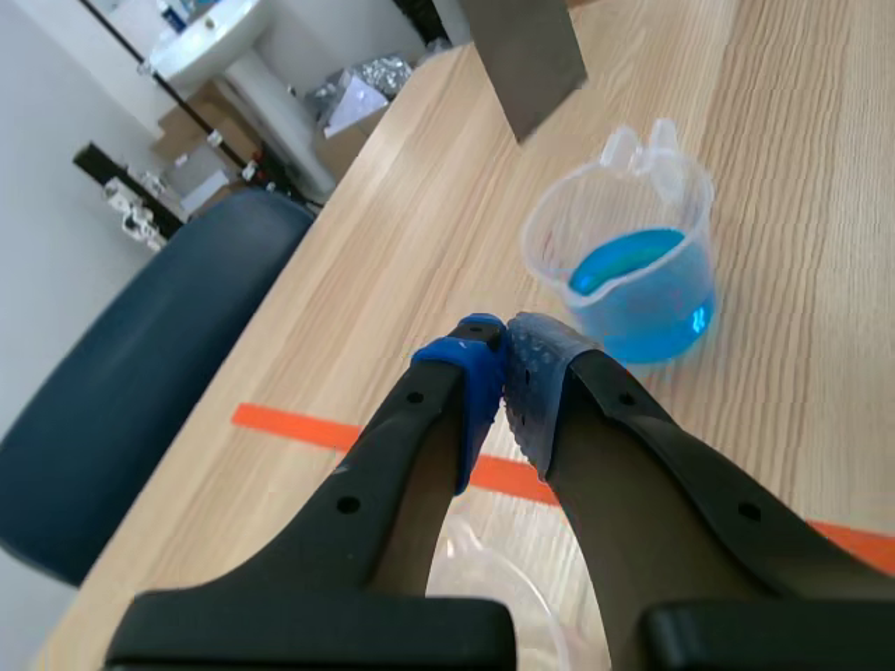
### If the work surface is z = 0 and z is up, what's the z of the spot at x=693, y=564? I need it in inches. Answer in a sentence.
It's 7.6 inches up.

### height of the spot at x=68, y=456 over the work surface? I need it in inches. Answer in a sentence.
It's 1.3 inches up.

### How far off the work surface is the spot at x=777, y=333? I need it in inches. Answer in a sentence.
Its height is 0.0 inches.

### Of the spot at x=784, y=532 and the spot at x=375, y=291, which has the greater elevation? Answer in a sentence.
The spot at x=784, y=532 is higher.

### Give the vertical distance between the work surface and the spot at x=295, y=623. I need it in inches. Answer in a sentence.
It's 9.1 inches up.

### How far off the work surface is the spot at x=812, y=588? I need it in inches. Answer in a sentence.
Its height is 7.9 inches.

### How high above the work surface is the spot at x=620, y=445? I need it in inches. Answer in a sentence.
Its height is 7.4 inches.

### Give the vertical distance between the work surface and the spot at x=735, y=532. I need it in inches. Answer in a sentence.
Its height is 7.8 inches.

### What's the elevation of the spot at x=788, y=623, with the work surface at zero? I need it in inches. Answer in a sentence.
It's 8.4 inches up.

